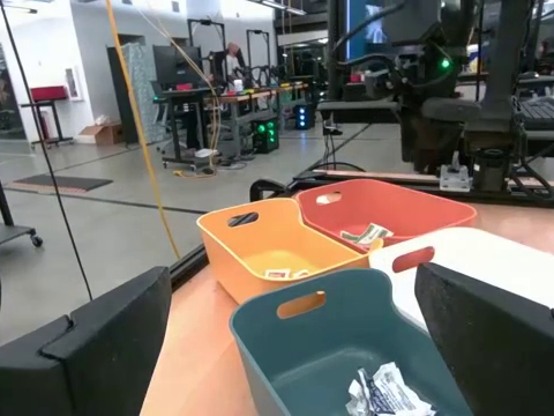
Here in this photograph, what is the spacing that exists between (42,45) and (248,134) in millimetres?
2946

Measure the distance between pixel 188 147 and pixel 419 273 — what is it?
164.18 inches

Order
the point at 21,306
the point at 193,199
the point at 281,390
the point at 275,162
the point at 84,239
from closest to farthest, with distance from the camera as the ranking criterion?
the point at 281,390
the point at 21,306
the point at 84,239
the point at 193,199
the point at 275,162

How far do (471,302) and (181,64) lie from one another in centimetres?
414.8

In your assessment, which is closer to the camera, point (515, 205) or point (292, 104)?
point (515, 205)

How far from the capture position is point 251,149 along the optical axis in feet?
13.483

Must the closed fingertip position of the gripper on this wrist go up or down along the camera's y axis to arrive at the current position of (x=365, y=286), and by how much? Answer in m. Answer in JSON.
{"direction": "down", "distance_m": 0.048}

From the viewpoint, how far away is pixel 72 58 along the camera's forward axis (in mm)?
4479

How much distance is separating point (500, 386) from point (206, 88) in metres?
3.982

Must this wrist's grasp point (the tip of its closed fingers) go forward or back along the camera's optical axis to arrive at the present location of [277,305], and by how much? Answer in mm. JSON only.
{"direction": "forward", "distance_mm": 194}

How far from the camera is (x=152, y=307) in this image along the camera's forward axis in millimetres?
90

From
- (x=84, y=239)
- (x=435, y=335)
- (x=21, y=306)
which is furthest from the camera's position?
(x=84, y=239)

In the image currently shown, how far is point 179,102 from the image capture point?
3785 mm

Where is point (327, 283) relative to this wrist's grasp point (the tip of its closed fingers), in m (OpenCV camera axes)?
(0.039, 0.045, 0.213)

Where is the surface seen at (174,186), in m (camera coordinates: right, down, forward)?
(-0.857, -0.178, 3.080)

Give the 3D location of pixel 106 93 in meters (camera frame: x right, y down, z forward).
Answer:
(-2.274, -1.531, 4.850)

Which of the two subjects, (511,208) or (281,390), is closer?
(281,390)

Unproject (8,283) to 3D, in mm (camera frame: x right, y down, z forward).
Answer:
(-1395, 393, 1843)

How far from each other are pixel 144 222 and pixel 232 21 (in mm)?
3218

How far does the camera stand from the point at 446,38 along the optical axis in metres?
0.445

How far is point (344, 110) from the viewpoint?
90.8 cm

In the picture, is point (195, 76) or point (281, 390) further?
point (195, 76)

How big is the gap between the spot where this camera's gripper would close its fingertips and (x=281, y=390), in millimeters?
240

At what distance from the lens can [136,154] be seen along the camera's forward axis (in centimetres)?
440.1

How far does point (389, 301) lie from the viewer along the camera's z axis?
1.056 feet

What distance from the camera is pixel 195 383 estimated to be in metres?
0.331

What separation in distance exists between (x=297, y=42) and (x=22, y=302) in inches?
163.73
